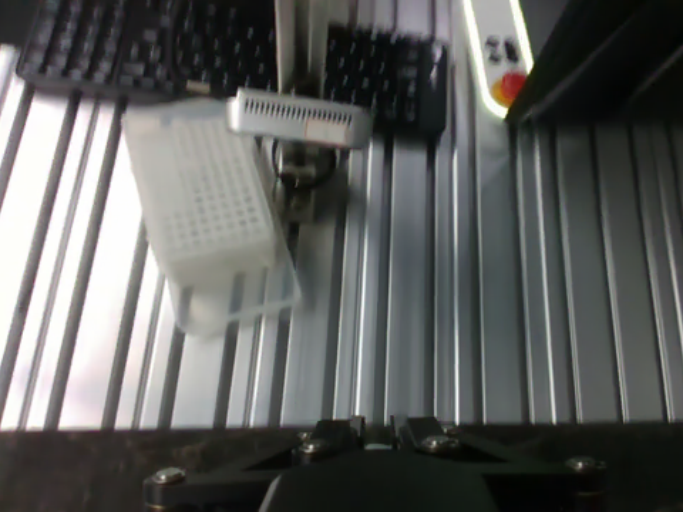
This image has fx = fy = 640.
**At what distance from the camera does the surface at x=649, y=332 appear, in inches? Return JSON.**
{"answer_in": 21.2}

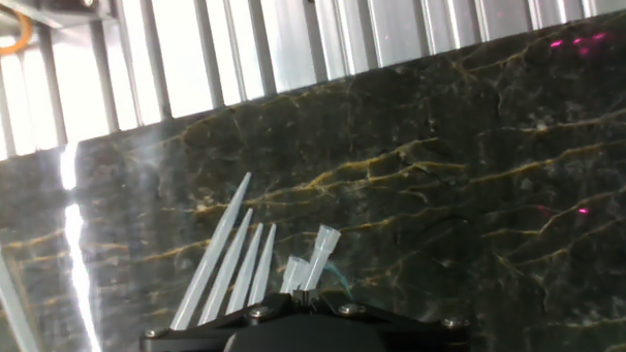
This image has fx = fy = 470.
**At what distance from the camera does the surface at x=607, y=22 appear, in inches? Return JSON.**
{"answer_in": 13.4}

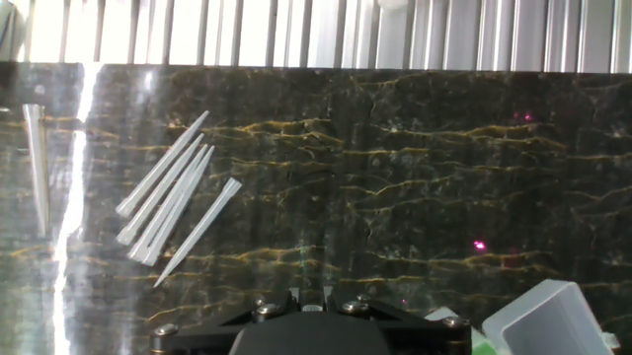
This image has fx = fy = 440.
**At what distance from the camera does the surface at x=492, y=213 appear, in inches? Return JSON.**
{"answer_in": 20.2}

